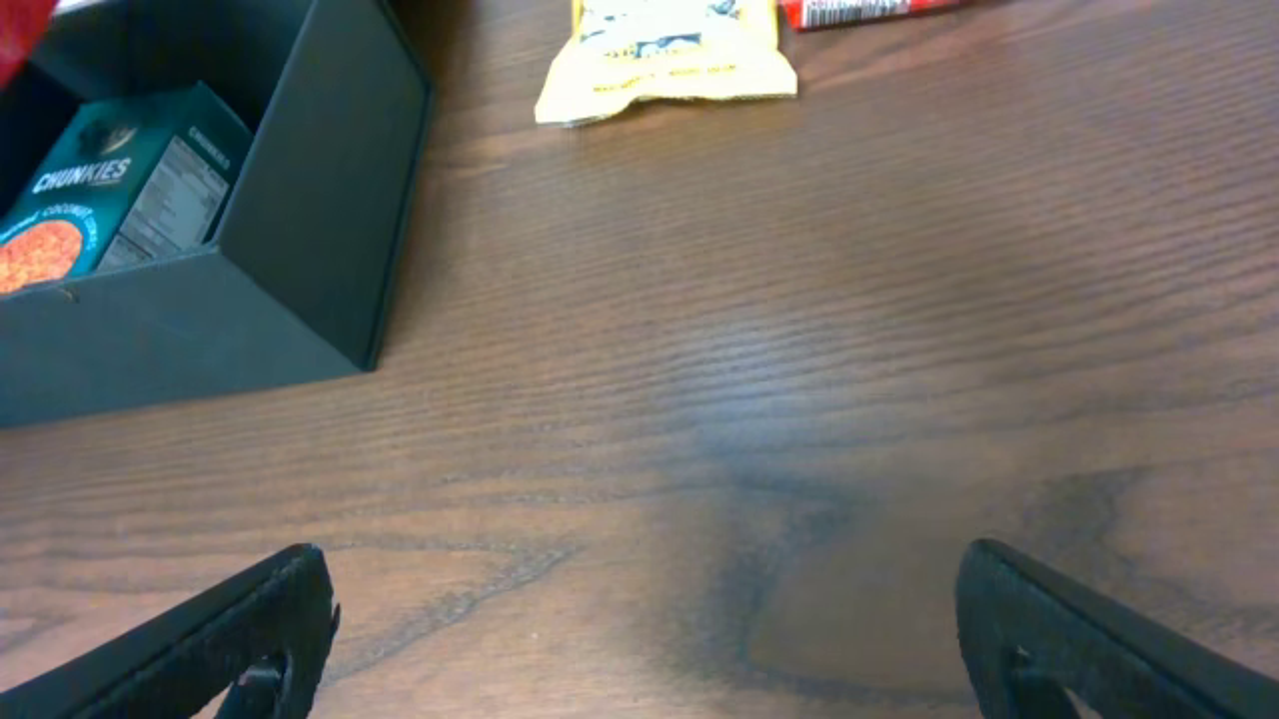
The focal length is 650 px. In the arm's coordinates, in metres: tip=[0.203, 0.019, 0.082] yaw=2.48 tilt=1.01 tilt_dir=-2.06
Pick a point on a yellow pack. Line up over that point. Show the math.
Yellow pack: pixel (654, 48)
Going straight down, the gripper lands at: (723, 670)
Error right in the picture: about -0.010 m
Error up in the picture: about 0.237 m
Picture right, in the arm's axes = (cos(yaw), sin(yaw)) = (cos(2.48), sin(2.48)) = (-0.789, 0.614)
Picture up, in the arm's axes = (-sin(yaw), cos(yaw)) = (-0.614, -0.789)
Move = error right * picture right + error up * picture up = -0.010 * (-0.789, 0.614) + 0.237 * (-0.614, -0.789) = (-0.138, -0.193) m
Target = tip + move = (0.203, 0.019) + (-0.138, -0.193) = (0.065, -0.174) m
Length of the move = sqrt((-0.138)^2 + (-0.193)^2) = 0.237 m
Lined up to begin with (within 0.02 m)? 0.237 >= 0.02, so no
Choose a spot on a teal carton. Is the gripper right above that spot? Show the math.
Teal carton: pixel (122, 200)
Going straight down, the gripper lands at: (723, 670)
Error right in the picture: about -0.246 m
Error up in the picture: about 0.186 m
Picture right, in the arm's axes = (cos(yaw), sin(yaw)) = (cos(2.48), sin(2.48)) = (-0.789, 0.614)
Picture up, in the arm's axes = (-sin(yaw), cos(yaw)) = (-0.614, -0.789)
Move = error right * picture right + error up * picture up = -0.246 * (-0.789, 0.614) + 0.186 * (-0.614, -0.789) = (0.080, -0.298) m
Target = tip + move = (0.203, 0.019) + (0.080, -0.298) = (0.283, -0.279) m
Length of the move = sqrt(0.080^2 + (-0.298)^2) = 0.309 m
Lined up (within 0.02 m)? 0.309 >= 0.02, so no
